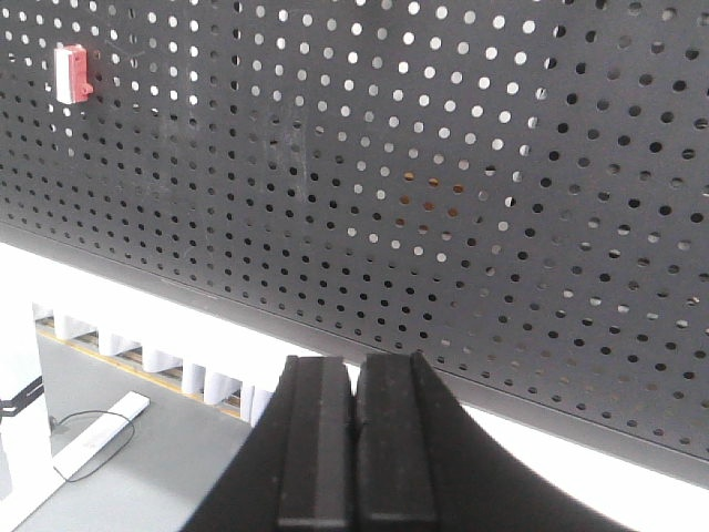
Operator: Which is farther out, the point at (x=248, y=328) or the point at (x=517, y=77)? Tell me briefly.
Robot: the point at (x=248, y=328)
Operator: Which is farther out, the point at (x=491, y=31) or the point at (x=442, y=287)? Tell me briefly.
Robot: the point at (x=442, y=287)
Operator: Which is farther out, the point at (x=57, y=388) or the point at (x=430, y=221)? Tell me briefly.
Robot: the point at (x=57, y=388)
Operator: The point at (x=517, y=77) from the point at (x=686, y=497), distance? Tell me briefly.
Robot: 288 mm or so.
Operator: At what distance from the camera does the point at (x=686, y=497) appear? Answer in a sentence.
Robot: The camera is 356 mm from the point at (x=686, y=497).
